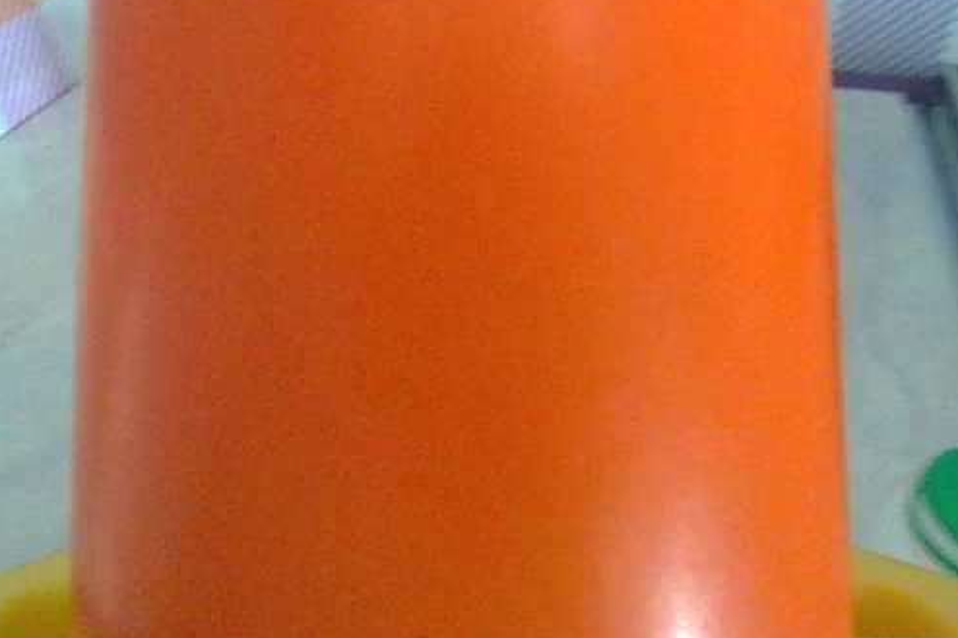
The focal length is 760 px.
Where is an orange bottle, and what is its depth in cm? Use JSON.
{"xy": [456, 427], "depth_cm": 4.8}
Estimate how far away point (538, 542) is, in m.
0.05
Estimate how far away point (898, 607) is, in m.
0.07
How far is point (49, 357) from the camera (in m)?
0.43
